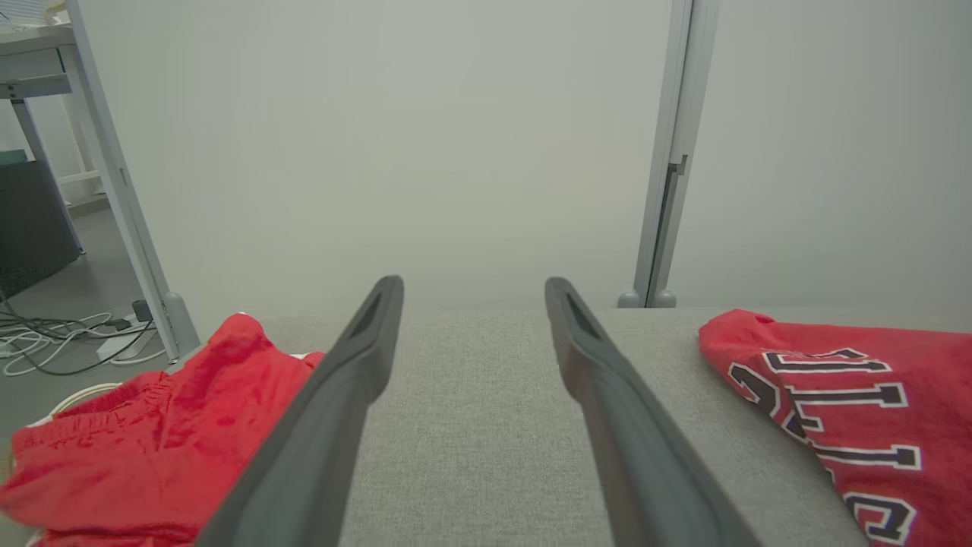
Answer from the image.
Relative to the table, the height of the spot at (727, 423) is 0.0 in.
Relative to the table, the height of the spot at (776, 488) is 0.0 in.
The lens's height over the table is 8.3 in.
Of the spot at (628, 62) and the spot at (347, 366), the spot at (628, 62) is higher.
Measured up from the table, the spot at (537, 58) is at 11.8 in.
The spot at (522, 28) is 13.6 in above the table.
